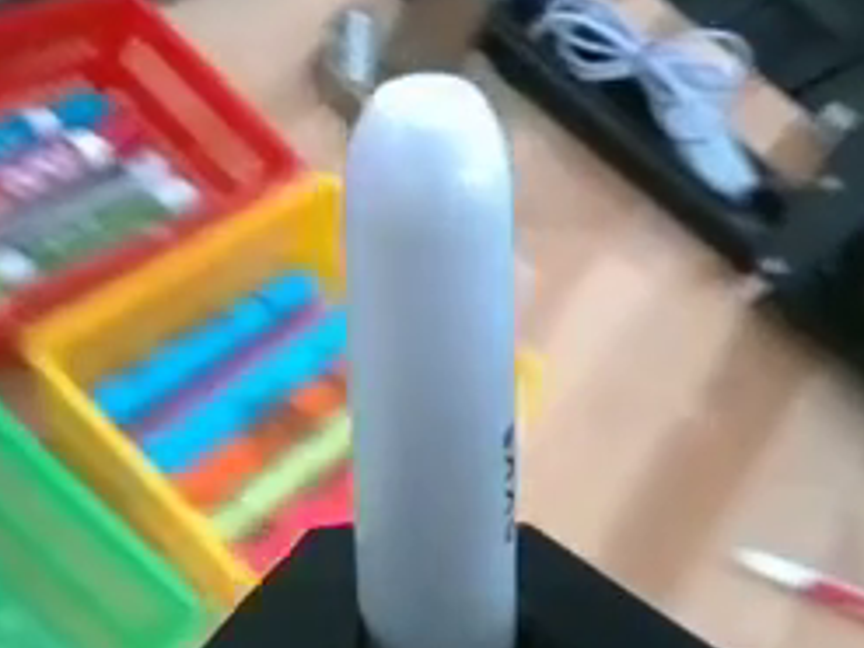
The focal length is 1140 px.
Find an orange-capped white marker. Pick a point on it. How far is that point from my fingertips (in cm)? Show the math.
Where the fingertips would meet: at (430, 584), depth ≈ 11.0 cm
Orange-capped white marker: at (432, 162), depth ≈ 6.6 cm
Ahead = object depth − fingertip depth = 6.6 − 11.0 = -4.4 cm
Right of the fingertips ≈ -0.4 cm
Down from the fingertips ≈ -3.2 cm
Straight-line distance = √(ahead² + right² + down²) = √((-4.4)² + (-0.4)² + (-3.2)²) = 5.5 cm
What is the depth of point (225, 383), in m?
0.391
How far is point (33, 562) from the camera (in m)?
0.336
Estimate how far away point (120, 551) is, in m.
0.312
